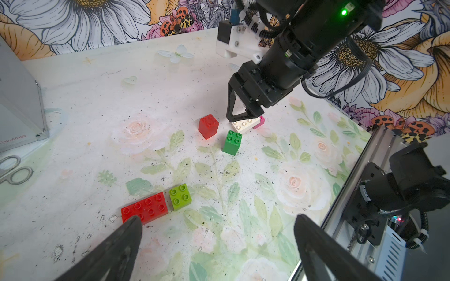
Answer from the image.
To grasp the lime brick at x=181, y=196, the jaws have to slide left.
Projected onto the approach axis, the distance from the fingertips to the long red brick at x=145, y=207 comes to 111 millimeters.
Along the gripper's pointing direction, the lime brick at x=181, y=196 lies ahead of the fingertips by 131 millimeters.
Relative to the jaws, the side-to-side position of the long red brick at x=145, y=207 is 116 millimeters left.
